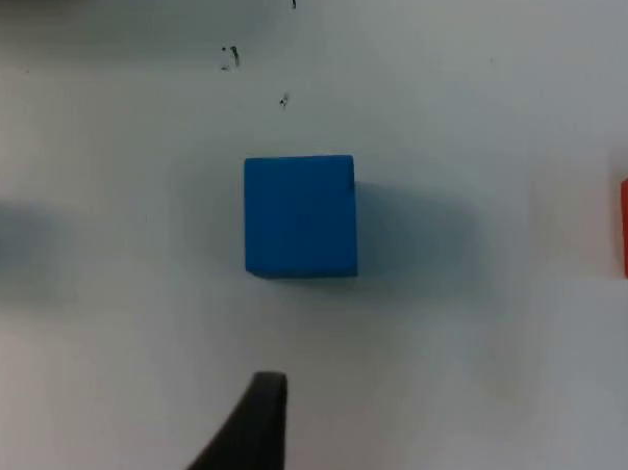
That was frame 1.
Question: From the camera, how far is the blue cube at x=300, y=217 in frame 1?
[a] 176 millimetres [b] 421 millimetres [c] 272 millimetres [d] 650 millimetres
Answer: c

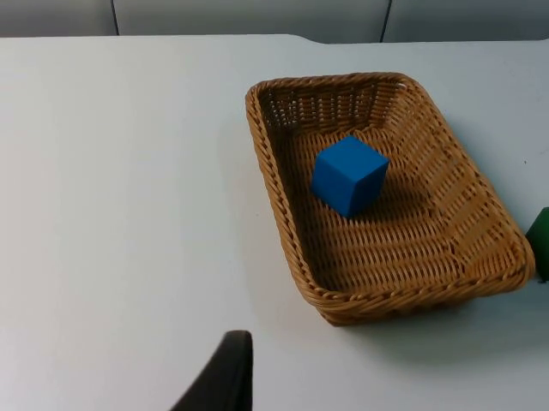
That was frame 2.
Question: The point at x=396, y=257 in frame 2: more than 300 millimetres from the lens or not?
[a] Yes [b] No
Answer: a

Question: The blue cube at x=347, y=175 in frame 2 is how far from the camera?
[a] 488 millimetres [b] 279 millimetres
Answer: a

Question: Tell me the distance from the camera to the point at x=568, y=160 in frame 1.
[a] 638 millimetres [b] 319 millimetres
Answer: b

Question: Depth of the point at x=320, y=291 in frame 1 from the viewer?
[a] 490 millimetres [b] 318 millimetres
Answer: b

